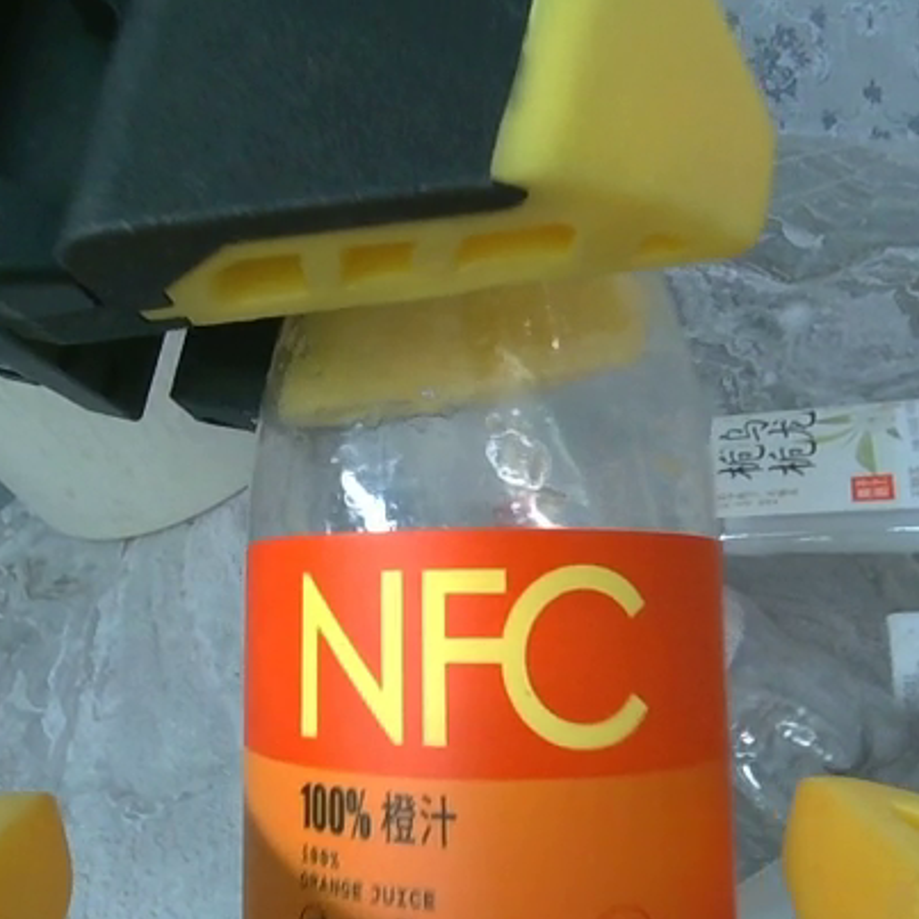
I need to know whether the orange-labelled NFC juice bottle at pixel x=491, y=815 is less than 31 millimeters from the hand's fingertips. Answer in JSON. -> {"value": true}
